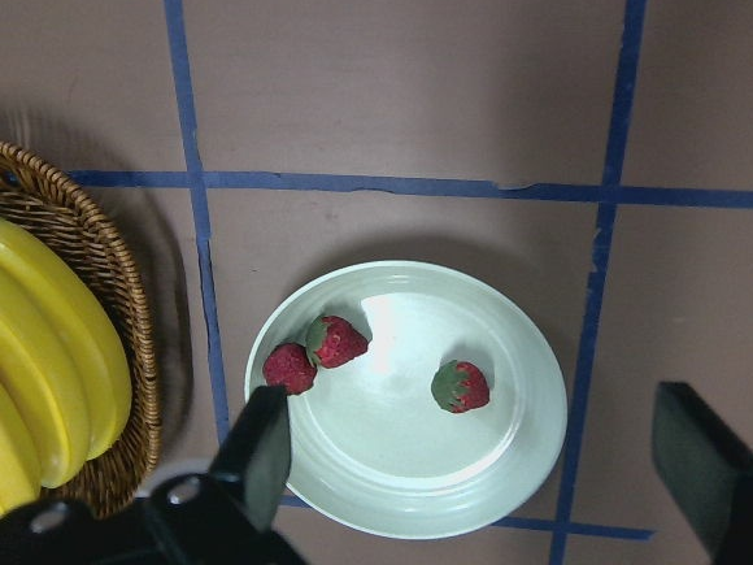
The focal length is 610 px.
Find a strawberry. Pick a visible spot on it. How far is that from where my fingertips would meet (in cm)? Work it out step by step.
Where the fingertips would meet: pixel (469, 399), depth: about 15.9 cm
Strawberry: pixel (460, 389), depth: about 35.0 cm
Ahead = object depth - fingertip depth = 35.0 - 15.9 = 19.1 cm
Right of the fingertips: about 0.8 cm
Down from the fingertips: about 4.1 cm
Distance = sqrt(ahead^2 + right^2 + down^2) = sqrt(19.1^2 + 0.8^2 + 4.1^2) = 19.6 cm
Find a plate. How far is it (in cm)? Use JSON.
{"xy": [387, 464], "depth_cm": 40.6}
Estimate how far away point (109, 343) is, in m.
0.369
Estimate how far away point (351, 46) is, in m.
0.322
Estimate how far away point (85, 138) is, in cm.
35.8
